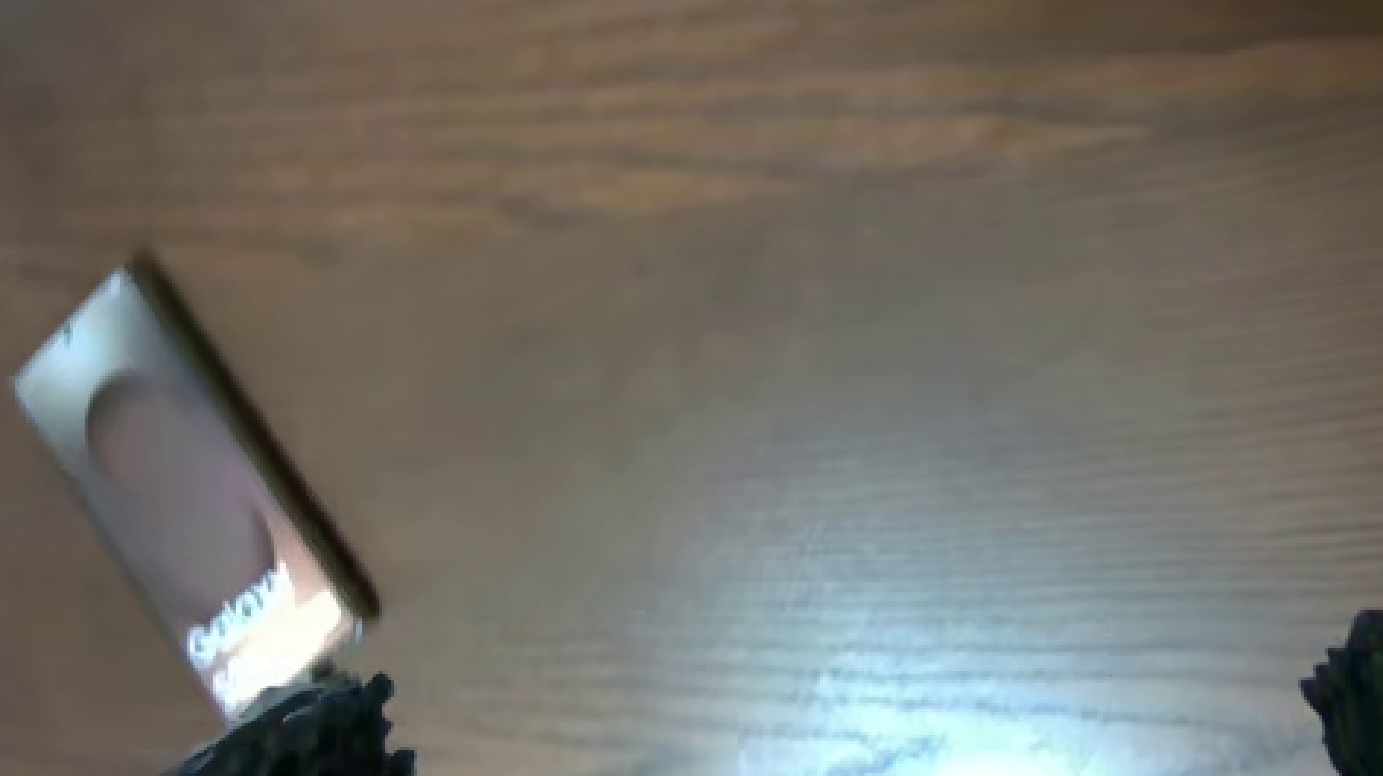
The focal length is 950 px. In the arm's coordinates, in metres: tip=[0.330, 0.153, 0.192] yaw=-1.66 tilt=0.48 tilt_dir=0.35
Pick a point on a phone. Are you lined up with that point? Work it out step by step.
Phone: pixel (220, 532)
Going straight down, the gripper lands at: (966, 497)
Offset right in the image ≈ -0.268 m
Offset up in the image ≈ -0.021 m
Image right, in the arm's axes = (cos(yaw), sin(yaw)) = (cos(-1.66), sin(-1.66)) = (-0.089, -0.996)
Image up, in the arm's axes = (-sin(yaw), cos(yaw)) = (0.996, -0.089)
Move = offset right · image right + offset up · image up = -0.268 · (-0.089, -0.996) + (-0.021) · (0.996, -0.089) = (0.003, 0.269) m
Target = tip + move = (0.330, 0.153) + (0.003, 0.269) = (0.333, 0.422) m
Length of the move = √(0.003² + 0.269²) = 0.269 m
Lined up (within 0.02 m)? 0.269 ≥ 0.02, so no
